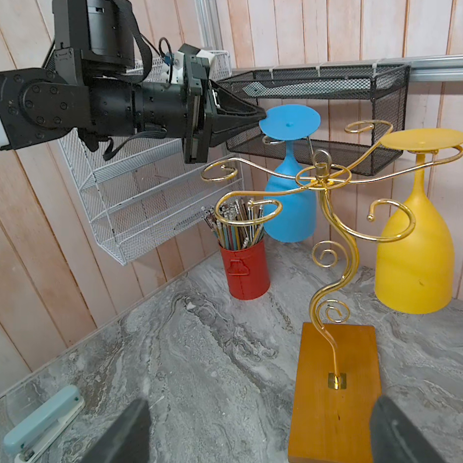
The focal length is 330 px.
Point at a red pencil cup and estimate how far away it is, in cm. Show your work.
Position in the image: (244, 264)
Edges: (226, 275), (267, 267)
Size in pixels = sqrt((267 - 226)^2 + (275 - 267)^2) = 42 px
Actual size ≈ 8.4 cm
Distance from the camera = focal length * actual size / size in pixels = 330 * 8.4 / 42 = 66.0 cm
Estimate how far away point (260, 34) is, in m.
0.70
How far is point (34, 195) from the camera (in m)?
0.60
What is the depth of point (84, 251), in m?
0.69
